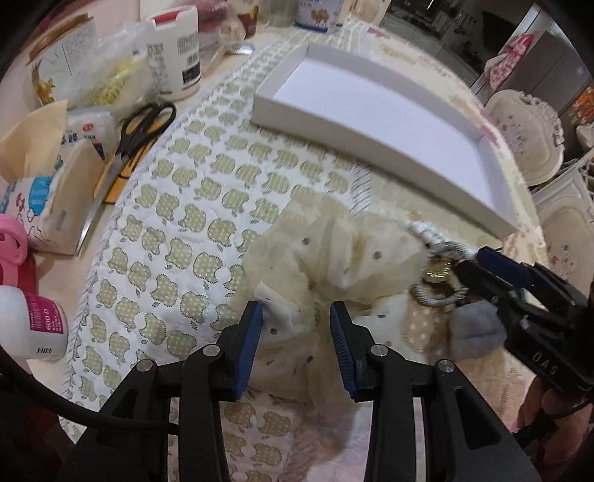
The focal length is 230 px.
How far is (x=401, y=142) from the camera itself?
21.8 centimetres

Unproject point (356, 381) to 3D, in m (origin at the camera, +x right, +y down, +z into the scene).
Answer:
(0.020, 0.044, 0.065)

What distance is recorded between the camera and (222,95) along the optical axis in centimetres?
19.4

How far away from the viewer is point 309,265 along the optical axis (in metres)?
0.122

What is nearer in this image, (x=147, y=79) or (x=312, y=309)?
(x=312, y=309)

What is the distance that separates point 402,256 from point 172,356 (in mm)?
151

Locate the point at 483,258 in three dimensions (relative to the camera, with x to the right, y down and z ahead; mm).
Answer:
(161, 8, 149)

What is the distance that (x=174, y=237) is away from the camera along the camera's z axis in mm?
138

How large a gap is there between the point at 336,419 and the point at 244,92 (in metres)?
0.307

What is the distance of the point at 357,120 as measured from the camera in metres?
0.215

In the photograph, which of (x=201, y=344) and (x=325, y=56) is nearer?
(x=201, y=344)

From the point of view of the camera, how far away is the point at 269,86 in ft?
0.601

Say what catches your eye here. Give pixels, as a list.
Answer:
- cream mesh scrunchie (334,252)
- tissue pack (48,208)
- pale chair (527,137)

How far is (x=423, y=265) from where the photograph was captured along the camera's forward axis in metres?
0.133

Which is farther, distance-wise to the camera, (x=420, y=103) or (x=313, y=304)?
(x=420, y=103)

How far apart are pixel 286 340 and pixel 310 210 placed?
0.093 m

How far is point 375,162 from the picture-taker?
188 mm

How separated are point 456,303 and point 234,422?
0.646ft
